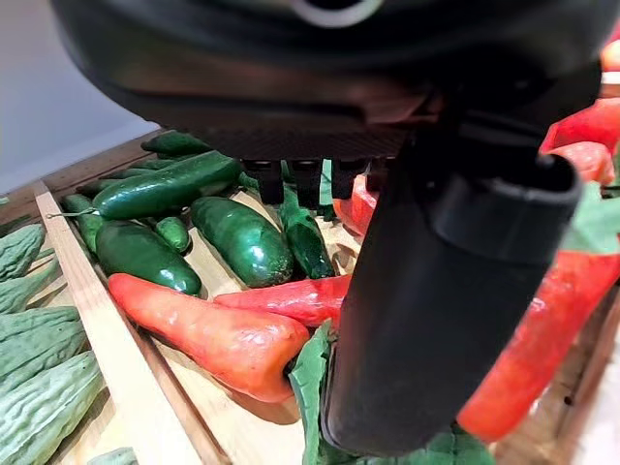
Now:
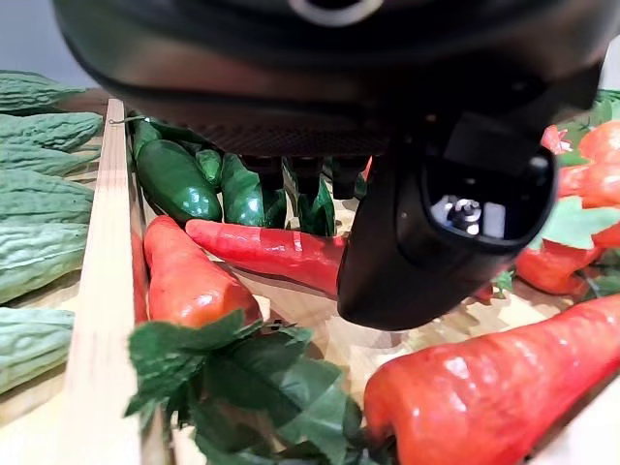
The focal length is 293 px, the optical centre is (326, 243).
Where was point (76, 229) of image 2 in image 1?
[79, 362]
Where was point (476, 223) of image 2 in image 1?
moved
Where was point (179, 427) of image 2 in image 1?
out of view
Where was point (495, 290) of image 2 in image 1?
hidden
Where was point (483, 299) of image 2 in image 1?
hidden
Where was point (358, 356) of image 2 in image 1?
hidden
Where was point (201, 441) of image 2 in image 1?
out of view
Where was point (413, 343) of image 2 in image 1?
hidden
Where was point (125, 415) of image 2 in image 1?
out of view
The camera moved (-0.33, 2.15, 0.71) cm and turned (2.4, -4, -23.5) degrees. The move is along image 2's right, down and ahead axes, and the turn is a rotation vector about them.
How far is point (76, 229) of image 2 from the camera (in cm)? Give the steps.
Same point in image 1: (79, 362)
Lens distortion: small
With the camera's turn undone = (79, 362) rotated by (-2.4, 4, 23.5) degrees = (82, 269)
Disparity in y = 269 - 229 = 40 px
Pixels from centre = 269 - 243 = 26 px
Depth = (focal length · move down - pixels from centre · move ahead) / disparity = (293 · 2.15 - 26 · 0.71) / 40 = (629.95 - 18.46) / 40 = 611.49 / 40 = 15.3 cm
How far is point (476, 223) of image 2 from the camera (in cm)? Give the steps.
Same point in image 1: it moved, so can't triangulate
Estimated depth ≈ 5.6 cm
